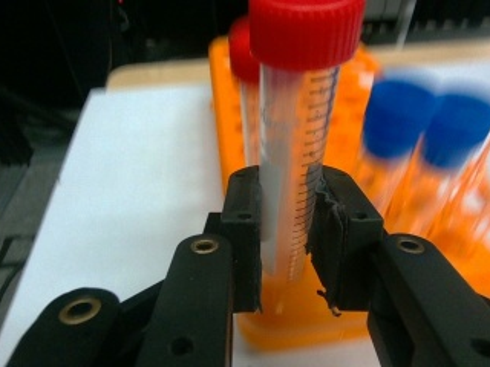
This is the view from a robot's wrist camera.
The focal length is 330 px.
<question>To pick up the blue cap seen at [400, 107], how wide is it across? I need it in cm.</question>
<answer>1.4 centimetres.</answer>
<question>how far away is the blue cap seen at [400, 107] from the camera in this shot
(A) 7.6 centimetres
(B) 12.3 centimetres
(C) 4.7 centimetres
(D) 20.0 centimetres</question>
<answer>A</answer>
